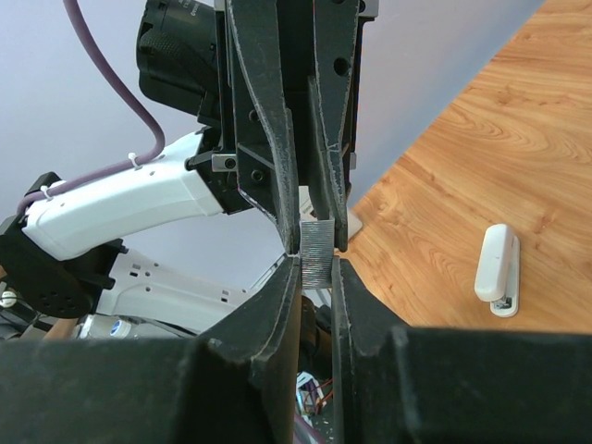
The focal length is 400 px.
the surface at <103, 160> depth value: 66.8 cm
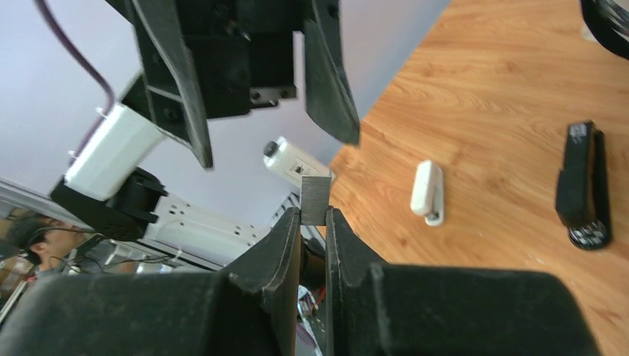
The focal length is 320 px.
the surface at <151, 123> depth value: 31.6 cm
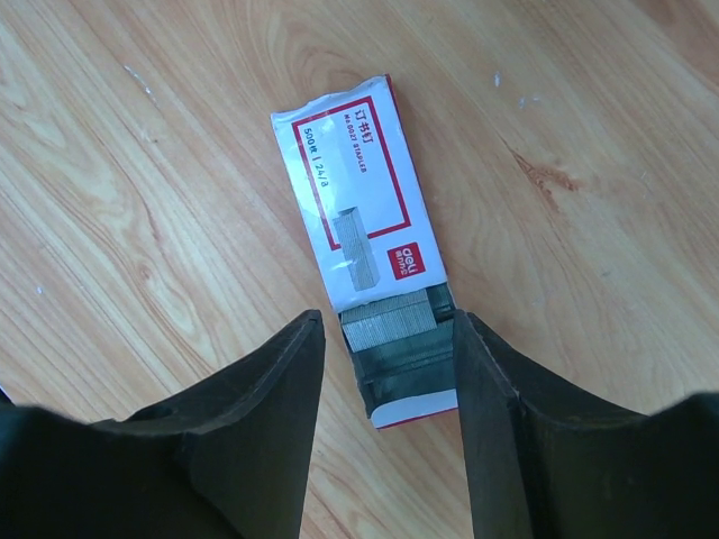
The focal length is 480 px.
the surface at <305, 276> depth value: 16.9 cm
